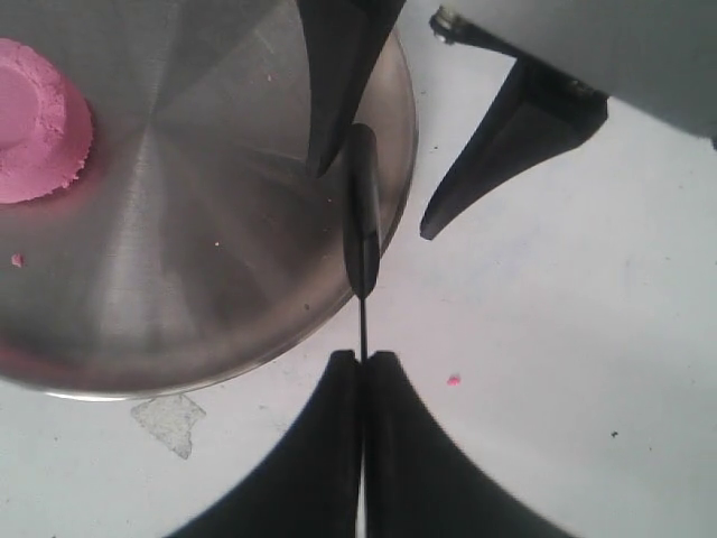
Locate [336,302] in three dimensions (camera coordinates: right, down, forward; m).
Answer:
(-0.009, 0.027, 0.257)

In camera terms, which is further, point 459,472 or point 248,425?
point 248,425

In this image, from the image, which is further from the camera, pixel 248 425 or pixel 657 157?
pixel 657 157

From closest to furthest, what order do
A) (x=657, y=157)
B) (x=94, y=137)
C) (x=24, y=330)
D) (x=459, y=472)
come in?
(x=459, y=472) → (x=24, y=330) → (x=94, y=137) → (x=657, y=157)

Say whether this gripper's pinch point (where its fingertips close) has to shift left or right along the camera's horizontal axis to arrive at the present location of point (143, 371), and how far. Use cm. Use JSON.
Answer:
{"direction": "left", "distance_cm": 9.4}

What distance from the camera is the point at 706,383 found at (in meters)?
0.288

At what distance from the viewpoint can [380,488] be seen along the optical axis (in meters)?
0.074

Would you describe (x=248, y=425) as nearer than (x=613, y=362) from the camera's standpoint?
Yes

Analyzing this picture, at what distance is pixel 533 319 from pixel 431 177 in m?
0.089

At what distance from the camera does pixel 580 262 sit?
291 mm

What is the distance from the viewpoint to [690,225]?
30.6 cm

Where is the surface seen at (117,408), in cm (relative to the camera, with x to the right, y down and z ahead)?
(-10.5, 7.2, 24.4)

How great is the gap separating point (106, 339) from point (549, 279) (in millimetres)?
216

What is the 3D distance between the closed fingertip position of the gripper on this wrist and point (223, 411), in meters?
0.151

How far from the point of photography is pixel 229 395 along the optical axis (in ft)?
0.826

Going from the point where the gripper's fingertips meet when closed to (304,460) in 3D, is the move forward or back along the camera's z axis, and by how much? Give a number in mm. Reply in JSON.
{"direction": "back", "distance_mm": 44}

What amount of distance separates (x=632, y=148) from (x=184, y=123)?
0.791ft

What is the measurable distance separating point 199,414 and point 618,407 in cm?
20.4

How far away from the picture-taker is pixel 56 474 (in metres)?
0.234

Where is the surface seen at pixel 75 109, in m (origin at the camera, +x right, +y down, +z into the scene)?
(-0.123, -0.059, 0.243)

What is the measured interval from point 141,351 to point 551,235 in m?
0.210

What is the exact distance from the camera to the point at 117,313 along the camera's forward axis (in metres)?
0.250

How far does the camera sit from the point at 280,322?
255 mm

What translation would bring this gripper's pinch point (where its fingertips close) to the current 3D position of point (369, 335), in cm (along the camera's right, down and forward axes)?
(0.4, 1.3, 14.8)

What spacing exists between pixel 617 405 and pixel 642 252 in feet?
0.267

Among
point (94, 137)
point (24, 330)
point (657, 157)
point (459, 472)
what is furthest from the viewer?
point (657, 157)

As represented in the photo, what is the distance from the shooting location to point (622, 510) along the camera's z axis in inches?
10.56
